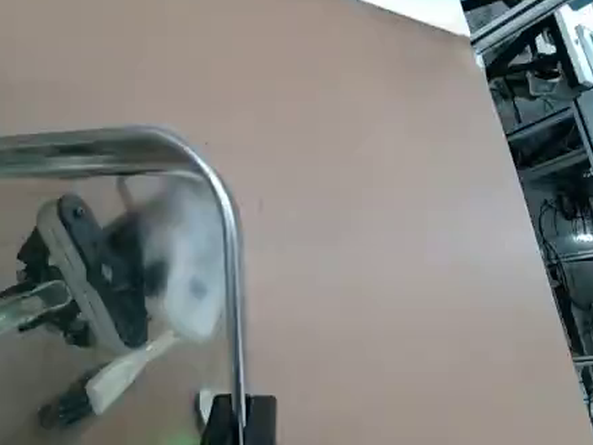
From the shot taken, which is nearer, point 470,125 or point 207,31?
point 207,31

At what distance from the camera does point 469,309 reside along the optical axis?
2.817ft

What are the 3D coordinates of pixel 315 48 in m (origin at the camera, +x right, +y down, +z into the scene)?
(0.029, -0.267, 0.807)

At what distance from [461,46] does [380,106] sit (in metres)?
0.38

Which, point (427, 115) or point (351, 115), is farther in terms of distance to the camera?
point (427, 115)

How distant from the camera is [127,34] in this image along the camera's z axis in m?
0.59

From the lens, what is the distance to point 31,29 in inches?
20.51

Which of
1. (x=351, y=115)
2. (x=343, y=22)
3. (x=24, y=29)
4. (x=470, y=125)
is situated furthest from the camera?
(x=470, y=125)

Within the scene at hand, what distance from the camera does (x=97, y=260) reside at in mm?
170

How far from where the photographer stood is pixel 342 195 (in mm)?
745

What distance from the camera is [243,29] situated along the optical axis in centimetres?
71.8

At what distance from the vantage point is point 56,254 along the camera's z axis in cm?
17.3

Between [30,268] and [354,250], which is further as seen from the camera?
[354,250]

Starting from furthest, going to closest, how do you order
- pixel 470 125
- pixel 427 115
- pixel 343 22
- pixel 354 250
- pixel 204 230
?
pixel 470 125, pixel 427 115, pixel 343 22, pixel 354 250, pixel 204 230

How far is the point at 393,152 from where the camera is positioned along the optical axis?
855mm

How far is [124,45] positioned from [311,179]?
0.29 meters

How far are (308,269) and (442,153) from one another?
420mm

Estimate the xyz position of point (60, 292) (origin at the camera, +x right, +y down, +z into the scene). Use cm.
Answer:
(-8.1, 2.4, 17.5)

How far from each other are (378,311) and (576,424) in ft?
1.75

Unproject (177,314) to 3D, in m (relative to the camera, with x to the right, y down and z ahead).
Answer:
(-0.038, 0.030, 0.167)

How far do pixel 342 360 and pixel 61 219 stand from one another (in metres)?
0.53

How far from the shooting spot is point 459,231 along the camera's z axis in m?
0.91

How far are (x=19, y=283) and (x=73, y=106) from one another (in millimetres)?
395
